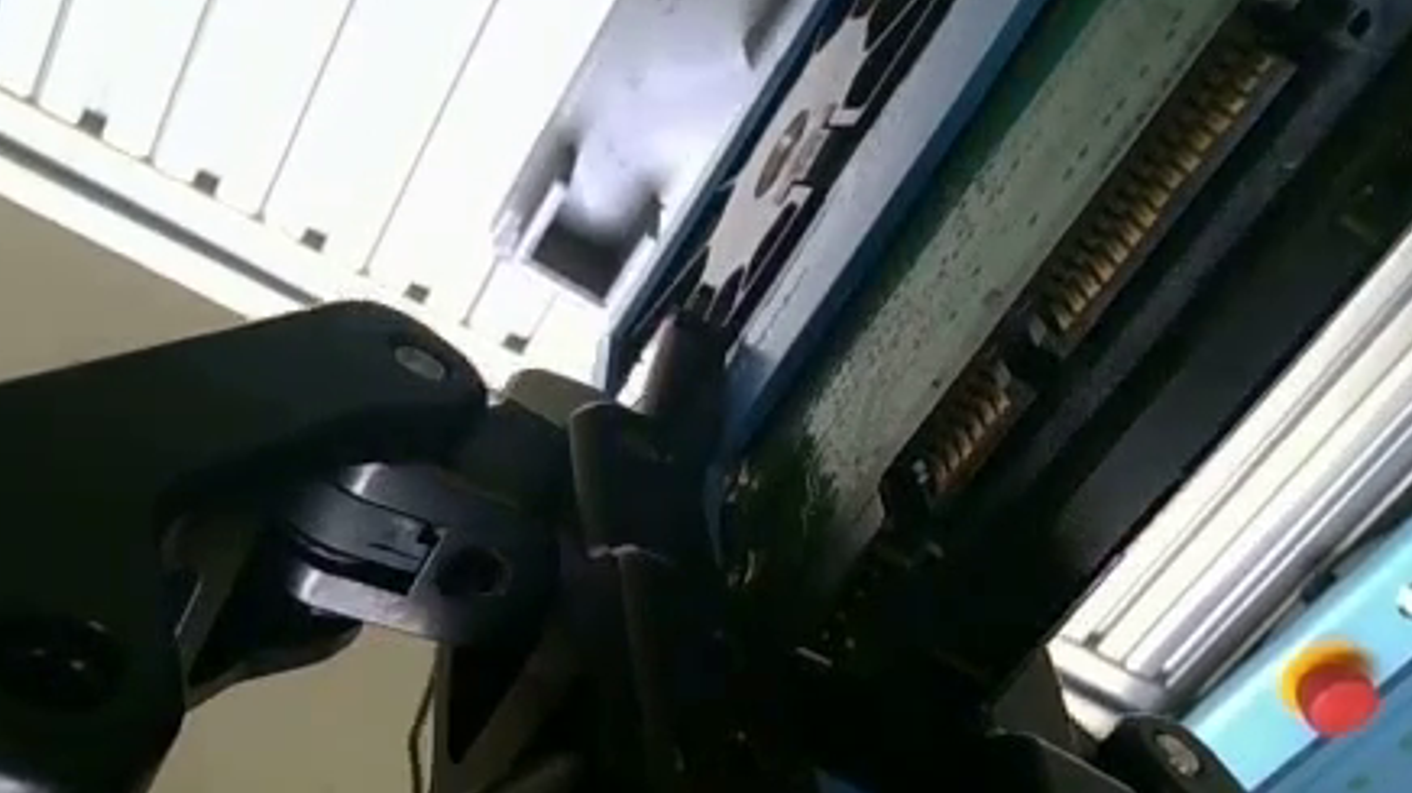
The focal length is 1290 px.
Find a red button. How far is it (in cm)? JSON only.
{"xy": [1332, 694], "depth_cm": 51.2}
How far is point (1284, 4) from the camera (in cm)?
8.5
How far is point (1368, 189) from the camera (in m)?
0.088
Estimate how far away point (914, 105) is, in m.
0.124
